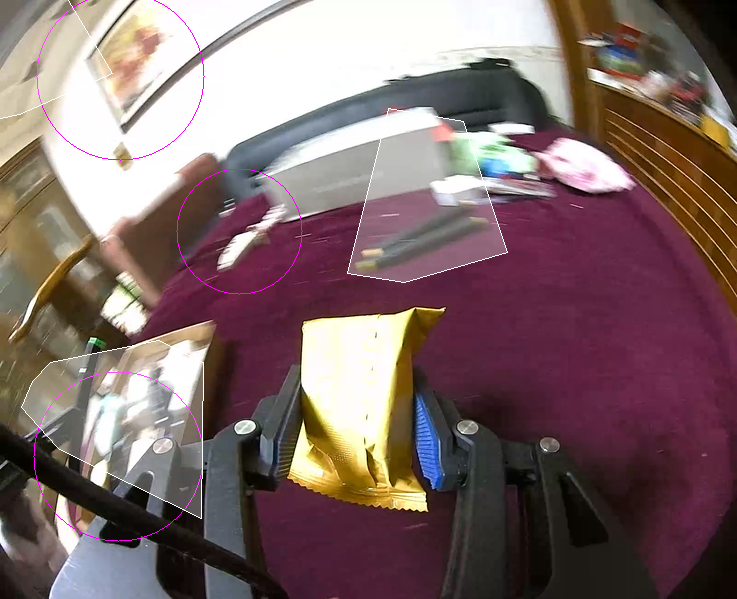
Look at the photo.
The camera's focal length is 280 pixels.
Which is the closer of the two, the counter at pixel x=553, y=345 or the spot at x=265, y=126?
counter at pixel x=553, y=345
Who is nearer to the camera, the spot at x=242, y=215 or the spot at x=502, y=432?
spot at x=502, y=432
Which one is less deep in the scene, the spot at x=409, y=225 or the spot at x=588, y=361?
spot at x=588, y=361
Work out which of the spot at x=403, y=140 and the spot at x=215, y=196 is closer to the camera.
spot at x=403, y=140
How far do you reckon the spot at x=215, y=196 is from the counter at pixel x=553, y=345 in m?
1.768
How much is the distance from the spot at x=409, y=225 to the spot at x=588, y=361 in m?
0.256
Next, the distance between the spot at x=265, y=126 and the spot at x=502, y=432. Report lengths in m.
1.706
